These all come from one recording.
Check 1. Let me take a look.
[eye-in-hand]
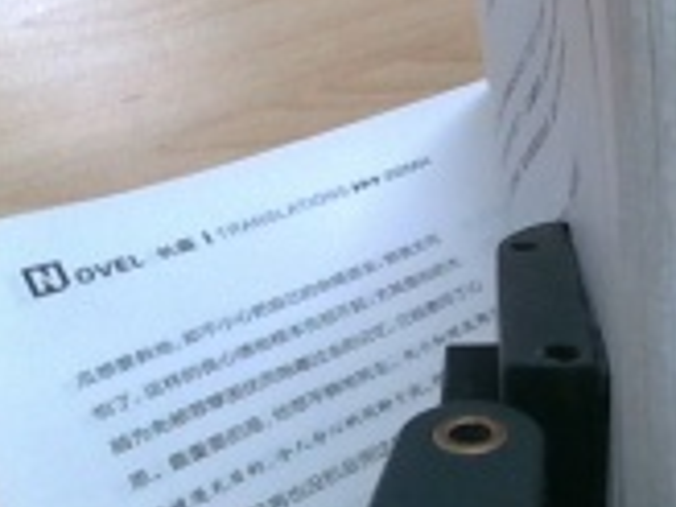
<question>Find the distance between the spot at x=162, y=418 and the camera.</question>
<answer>153 millimetres, roughly.</answer>
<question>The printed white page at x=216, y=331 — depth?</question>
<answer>Roughly 165 millimetres.</answer>
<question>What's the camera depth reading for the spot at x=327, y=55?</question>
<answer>Around 221 millimetres.</answer>
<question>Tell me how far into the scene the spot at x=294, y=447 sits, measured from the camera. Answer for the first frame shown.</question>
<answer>149 millimetres.</answer>
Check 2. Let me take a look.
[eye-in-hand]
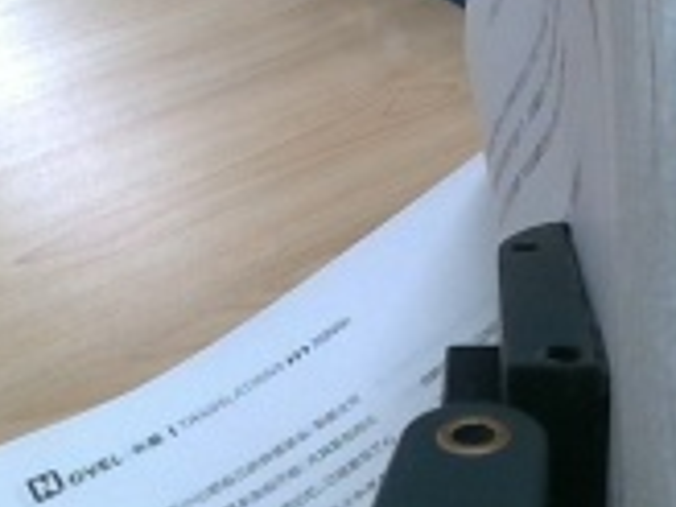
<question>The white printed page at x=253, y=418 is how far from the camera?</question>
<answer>That's 220 millimetres.</answer>
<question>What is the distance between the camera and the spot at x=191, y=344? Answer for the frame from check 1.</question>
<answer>Somewhere near 163 millimetres.</answer>
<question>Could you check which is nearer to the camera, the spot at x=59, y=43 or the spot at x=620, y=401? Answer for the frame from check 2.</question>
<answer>The spot at x=620, y=401 is closer to the camera.</answer>
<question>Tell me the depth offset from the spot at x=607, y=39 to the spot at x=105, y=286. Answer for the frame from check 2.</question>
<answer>It's 192 millimetres farther away.</answer>
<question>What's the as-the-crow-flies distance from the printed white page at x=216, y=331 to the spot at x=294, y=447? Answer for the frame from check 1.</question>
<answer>It comes to 28 millimetres.</answer>
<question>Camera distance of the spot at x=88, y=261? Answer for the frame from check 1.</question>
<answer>About 174 millimetres.</answer>
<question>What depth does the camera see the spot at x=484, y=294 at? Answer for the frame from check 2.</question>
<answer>It's about 235 millimetres away.</answer>
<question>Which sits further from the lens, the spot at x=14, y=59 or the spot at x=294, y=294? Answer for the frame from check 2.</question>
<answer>Farther: the spot at x=14, y=59</answer>
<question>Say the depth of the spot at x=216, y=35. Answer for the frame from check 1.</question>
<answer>Roughly 227 millimetres from the viewpoint.</answer>
